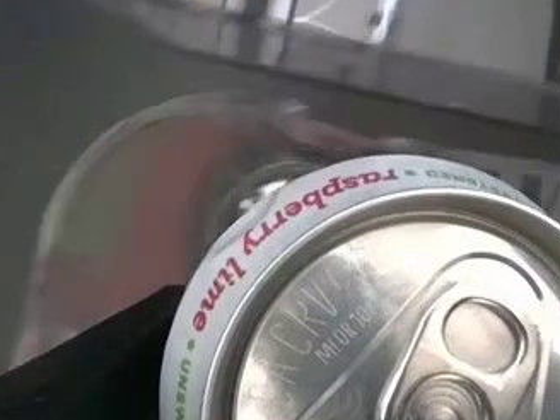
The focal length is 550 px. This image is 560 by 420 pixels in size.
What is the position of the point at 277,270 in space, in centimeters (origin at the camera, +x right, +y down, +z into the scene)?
(0.0, 0.7, 6.2)

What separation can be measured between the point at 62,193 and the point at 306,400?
6.21 inches

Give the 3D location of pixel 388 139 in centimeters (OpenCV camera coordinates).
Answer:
(3.7, -2.4, 18.6)

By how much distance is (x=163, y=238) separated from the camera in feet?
0.631

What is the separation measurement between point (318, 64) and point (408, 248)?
136mm

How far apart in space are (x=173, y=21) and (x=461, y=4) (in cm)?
9.8

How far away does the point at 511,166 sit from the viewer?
0.598 feet

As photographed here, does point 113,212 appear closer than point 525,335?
No

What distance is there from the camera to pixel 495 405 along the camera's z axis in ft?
0.197

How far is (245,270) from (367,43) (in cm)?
14.1

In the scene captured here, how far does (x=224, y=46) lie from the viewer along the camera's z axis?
0.190 m

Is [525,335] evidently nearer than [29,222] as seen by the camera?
Yes

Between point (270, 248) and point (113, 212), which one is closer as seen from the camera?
point (270, 248)

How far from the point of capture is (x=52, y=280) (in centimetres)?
19.7

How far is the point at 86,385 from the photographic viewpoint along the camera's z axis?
7.0cm

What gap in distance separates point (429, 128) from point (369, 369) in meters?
0.138

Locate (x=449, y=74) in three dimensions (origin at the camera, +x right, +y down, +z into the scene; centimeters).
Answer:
(5.8, -4.6, 18.4)

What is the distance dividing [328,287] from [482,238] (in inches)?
0.75

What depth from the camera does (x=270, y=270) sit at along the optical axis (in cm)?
6.2

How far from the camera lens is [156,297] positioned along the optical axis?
0.327 feet

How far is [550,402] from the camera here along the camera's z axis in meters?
0.062
